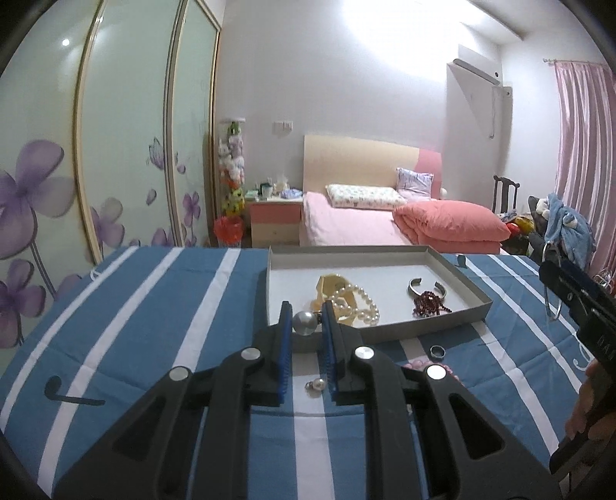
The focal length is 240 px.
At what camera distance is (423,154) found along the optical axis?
81.59 inches

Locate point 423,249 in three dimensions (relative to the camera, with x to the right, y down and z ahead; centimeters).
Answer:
(23.8, -0.2, 44.8)

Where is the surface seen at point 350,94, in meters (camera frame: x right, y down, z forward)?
(0.405, -1.483, 1.865)

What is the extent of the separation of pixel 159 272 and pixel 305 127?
2.020m

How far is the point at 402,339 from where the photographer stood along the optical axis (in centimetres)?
25.7

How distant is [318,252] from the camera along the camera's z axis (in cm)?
42.0

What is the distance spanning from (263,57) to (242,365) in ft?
8.115

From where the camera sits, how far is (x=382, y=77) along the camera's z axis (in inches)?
70.37

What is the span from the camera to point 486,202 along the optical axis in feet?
7.812

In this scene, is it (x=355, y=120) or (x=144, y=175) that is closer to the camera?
(x=144, y=175)

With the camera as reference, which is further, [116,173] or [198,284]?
[116,173]

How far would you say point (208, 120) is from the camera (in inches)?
70.43

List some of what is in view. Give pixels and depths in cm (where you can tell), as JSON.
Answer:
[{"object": "silver cuff", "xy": [425, 287]}, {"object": "silver pearl earring", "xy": [304, 323], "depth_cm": 11.8}, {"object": "bed", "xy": [366, 227], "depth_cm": 148.5}, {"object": "yellow bangle", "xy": [329, 284]}, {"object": "grey tray", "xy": [473, 287], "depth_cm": 31.5}, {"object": "blue striped cloth", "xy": [153, 307], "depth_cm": 28.1}]

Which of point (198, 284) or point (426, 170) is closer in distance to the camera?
point (198, 284)

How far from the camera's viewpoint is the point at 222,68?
5.416 feet

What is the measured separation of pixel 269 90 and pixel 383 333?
2.264 metres

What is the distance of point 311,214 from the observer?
168.7 cm

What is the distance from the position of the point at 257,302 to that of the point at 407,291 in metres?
0.234
